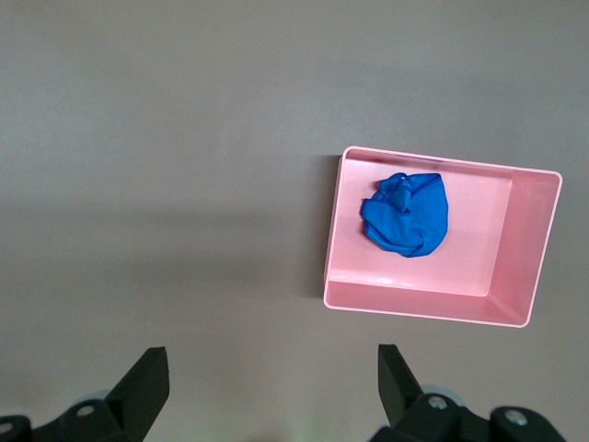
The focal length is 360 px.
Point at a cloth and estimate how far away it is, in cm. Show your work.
Location: (406, 214)
Opposite edges: (361, 215), (447, 215)
Size in the image = 447 - 361 = 86 px
Physical size ~ 14.6 cm
Distance from the camera = focal length * physical size / size in the image = 360 * 14.6 / 86 = 61.1 cm
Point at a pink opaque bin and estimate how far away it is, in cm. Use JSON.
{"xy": [479, 278], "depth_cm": 63.9}
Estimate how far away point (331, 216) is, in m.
0.616
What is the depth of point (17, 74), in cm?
57.0
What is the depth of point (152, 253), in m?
0.623
